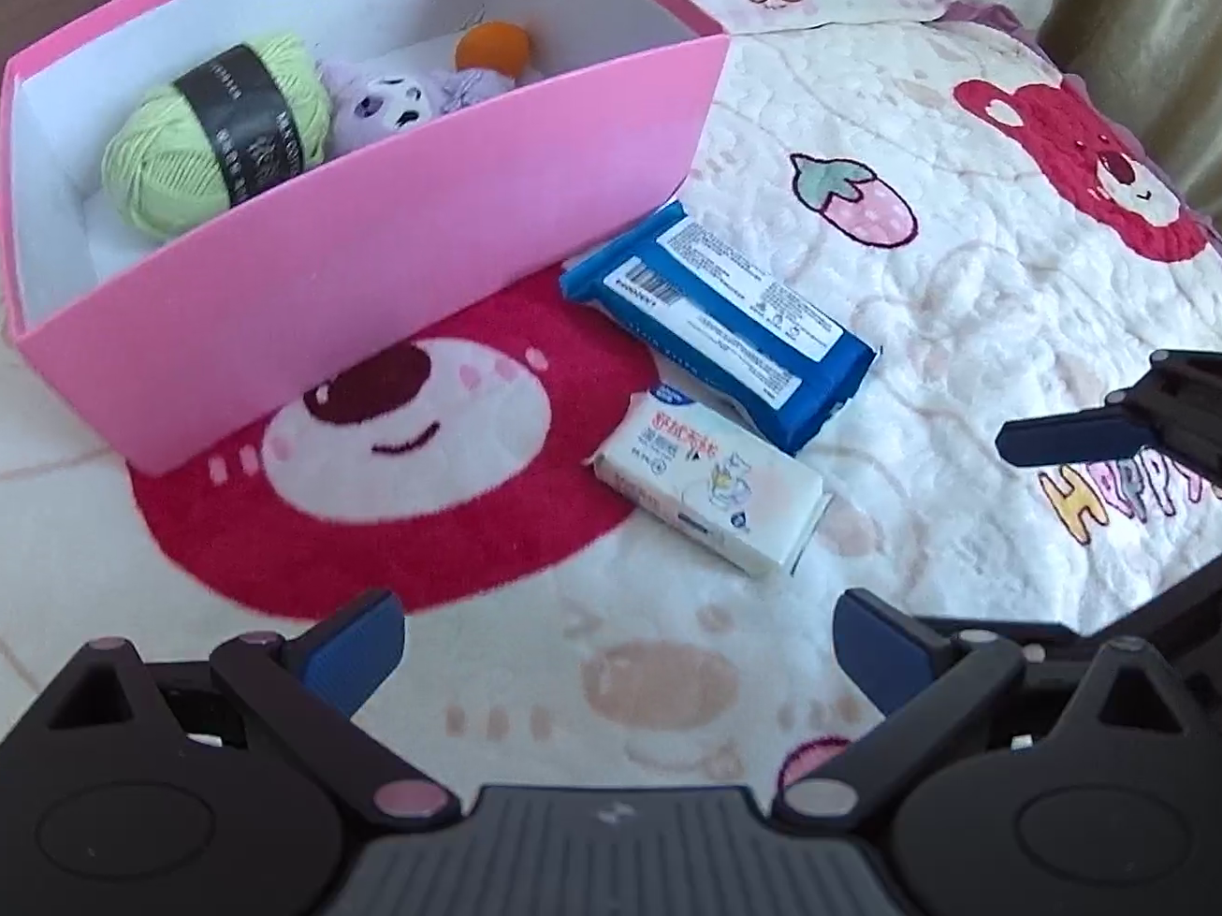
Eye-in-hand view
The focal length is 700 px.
Suppose the green yarn ball gets towed away from the blue wipes pack near (717, 322). Which side of the green yarn ball is at the front, right or left? Answer: Left.
To move the view from the blue wipes pack near (717, 322) over to the purple plush toy, should the frame pan left or right? Answer: Left.
Pushing it away from the image centre, which direction does the pink box near (383, 232) go: right or left? Answer: Left.
Which way in the image would the small white tissue pack near (712, 481) need to slide to cover the green yarn ball, left or right? Answer: Left.
